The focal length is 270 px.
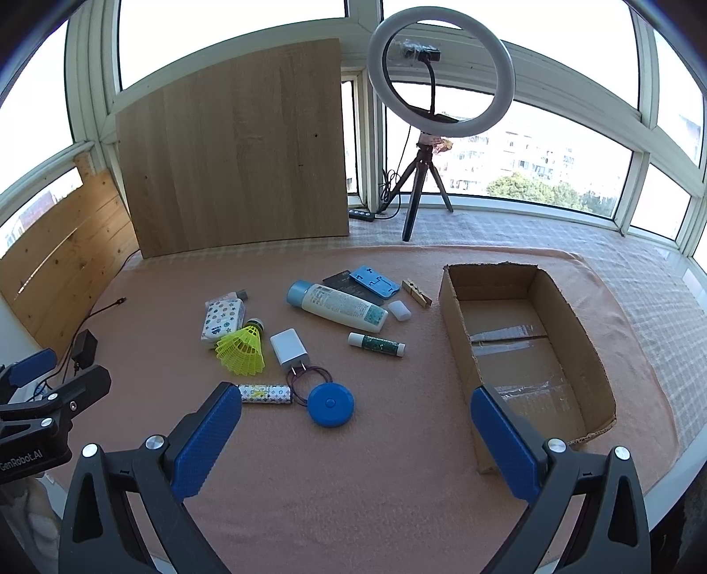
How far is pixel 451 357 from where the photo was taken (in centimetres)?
32.2

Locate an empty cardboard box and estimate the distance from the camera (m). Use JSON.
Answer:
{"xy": [451, 300], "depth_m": 0.317}

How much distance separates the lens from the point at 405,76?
1.249 feet

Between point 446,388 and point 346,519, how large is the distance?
0.595 feet

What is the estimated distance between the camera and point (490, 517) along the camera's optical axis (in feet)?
0.59

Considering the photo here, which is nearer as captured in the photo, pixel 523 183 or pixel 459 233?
pixel 459 233

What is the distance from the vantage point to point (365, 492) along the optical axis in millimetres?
217

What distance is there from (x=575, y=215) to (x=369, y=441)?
2.819 feet

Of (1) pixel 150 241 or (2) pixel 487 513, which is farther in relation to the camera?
(1) pixel 150 241

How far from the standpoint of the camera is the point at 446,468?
0.745ft

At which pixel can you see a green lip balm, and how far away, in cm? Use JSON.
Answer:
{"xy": [377, 345], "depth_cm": 32.8}

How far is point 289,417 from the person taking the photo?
278 millimetres

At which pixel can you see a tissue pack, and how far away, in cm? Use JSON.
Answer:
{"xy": [223, 319], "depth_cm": 35.0}

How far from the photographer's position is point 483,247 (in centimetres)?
48.7

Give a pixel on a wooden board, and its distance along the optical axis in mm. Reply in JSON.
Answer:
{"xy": [239, 150], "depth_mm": 432}

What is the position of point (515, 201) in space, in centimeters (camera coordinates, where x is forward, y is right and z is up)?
(62.4, 44.9, 29.5)

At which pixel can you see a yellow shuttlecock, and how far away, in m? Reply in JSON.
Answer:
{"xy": [242, 349], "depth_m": 0.304}

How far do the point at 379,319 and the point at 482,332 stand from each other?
0.466 feet

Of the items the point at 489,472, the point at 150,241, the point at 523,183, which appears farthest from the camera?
the point at 523,183

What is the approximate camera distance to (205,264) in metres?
0.50

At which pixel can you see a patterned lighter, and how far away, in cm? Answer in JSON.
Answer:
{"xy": [265, 394], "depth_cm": 28.8}

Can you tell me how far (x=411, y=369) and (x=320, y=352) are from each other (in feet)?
0.38

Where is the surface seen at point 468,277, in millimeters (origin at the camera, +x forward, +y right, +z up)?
(360, 160, 41)
